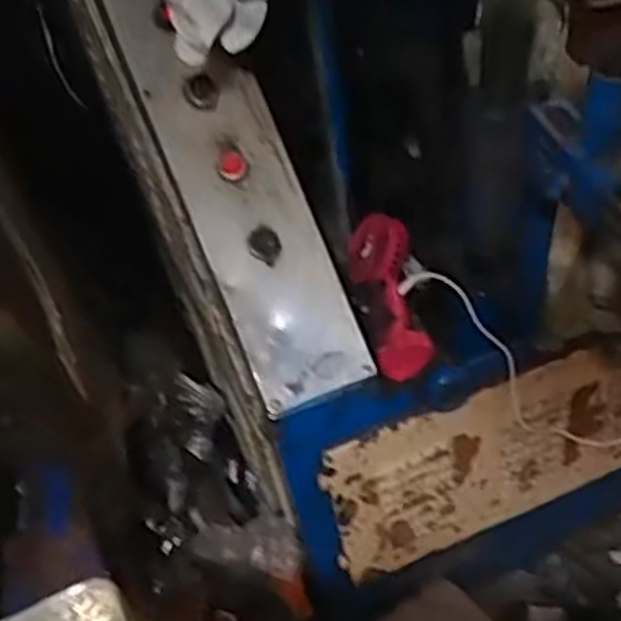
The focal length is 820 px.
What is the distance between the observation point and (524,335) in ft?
3.15

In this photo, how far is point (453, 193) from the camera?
1.10 meters

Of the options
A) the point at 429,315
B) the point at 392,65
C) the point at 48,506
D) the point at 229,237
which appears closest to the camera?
the point at 48,506

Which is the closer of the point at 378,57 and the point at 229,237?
the point at 229,237

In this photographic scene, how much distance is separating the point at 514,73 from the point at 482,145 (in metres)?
0.18

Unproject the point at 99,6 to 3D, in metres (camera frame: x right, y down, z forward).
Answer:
(-0.226, -0.327, 0.957)

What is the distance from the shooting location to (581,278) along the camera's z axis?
977 millimetres

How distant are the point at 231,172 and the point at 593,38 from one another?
0.42m

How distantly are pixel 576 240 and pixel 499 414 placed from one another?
232 mm

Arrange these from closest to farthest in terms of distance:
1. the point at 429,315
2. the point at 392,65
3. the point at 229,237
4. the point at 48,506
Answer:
the point at 48,506 < the point at 229,237 < the point at 429,315 < the point at 392,65

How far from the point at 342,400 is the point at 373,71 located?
1.629 ft

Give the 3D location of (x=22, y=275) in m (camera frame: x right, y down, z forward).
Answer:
(-0.209, -0.023, 0.627)

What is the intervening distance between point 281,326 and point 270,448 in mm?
165

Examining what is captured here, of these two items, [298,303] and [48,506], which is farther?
[298,303]

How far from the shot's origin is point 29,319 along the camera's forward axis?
2.138 feet

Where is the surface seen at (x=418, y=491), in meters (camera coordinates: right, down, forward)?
(0.140, 0.234, 1.041)

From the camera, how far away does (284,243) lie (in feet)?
3.02

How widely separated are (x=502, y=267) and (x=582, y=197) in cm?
23.1

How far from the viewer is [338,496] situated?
0.99 meters

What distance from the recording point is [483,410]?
991mm

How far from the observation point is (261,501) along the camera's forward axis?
113.8cm

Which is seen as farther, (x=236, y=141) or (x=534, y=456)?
(x=534, y=456)

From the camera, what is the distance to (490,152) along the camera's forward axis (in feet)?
3.21
